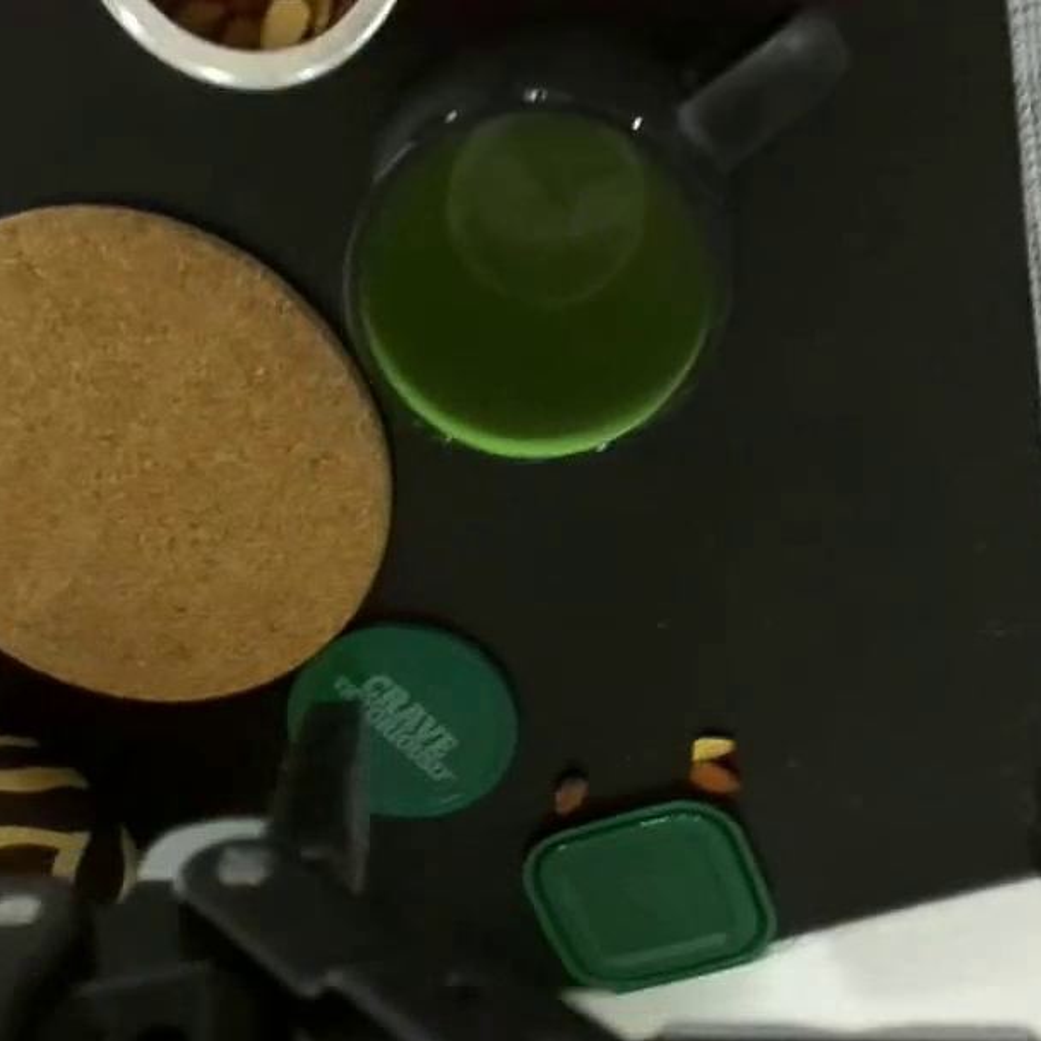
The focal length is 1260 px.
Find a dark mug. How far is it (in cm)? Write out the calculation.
Pixel: (540, 267)
Edge pixels: (398, 116), (730, 271)
Span in the image = √((730 - 398)² + (271 - 116)²) = 366 px
Actual span ≈ 8.4 cm
Depth = focal length × actual span / span in the image = 1260 × 8.4 / 366 = 28.9 cm
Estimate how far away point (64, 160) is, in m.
0.388
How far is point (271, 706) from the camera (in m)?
0.485
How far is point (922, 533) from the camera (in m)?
0.428
